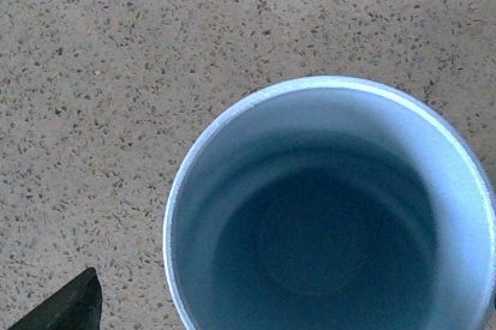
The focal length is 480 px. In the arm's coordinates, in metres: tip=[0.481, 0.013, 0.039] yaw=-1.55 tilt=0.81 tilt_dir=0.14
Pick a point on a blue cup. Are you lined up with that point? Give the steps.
Blue cup: at (334, 233)
Going straight down, the gripper lands at: (296, 304)
Offset right in the image ≈ 0.017 m
Offset up in the image ≈ 0.031 m
Image right, in the arm's axes = (cos(yaw), sin(yaw)) = (cos(-1.55), sin(-1.55)) = (0.021, -1.000)
Image up, in the arm's axes = (-sin(yaw), cos(yaw)) = (1.000, 0.021)
Move = offset right × image right + offset up × image up = 0.017 × (0.021, -1.000) + 0.031 × (1.000, 0.021) = (0.031, -0.016) m
Goal = tip + move = (0.481, 0.013) + (0.031, -0.016) = (0.512, -0.003) m
Length of the move = √(0.031² + (-0.016)²) = 0.035 m
Lined up (within 0.02 m)? 0.035 ≥ 0.02, so no
